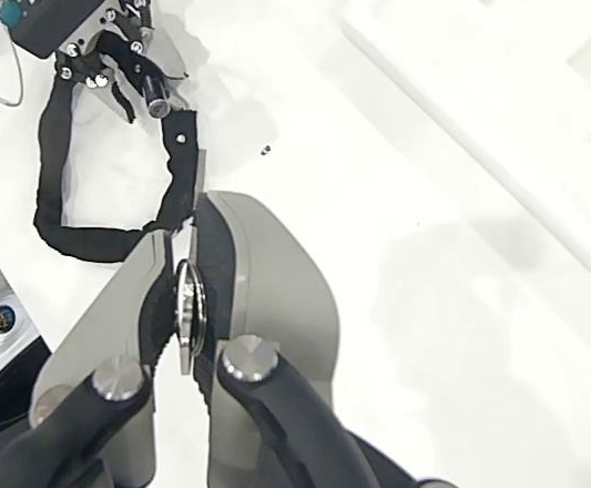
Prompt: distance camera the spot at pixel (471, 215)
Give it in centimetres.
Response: 40.2 cm

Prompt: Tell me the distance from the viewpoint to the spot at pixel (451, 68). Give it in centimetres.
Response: 37.0 cm

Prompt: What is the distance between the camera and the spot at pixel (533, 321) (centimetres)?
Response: 38.9 cm

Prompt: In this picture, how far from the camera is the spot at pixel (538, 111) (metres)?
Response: 0.359 m

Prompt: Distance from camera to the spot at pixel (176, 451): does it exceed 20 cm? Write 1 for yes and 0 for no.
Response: 1

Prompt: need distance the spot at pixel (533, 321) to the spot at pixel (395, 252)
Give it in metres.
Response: 0.103 m

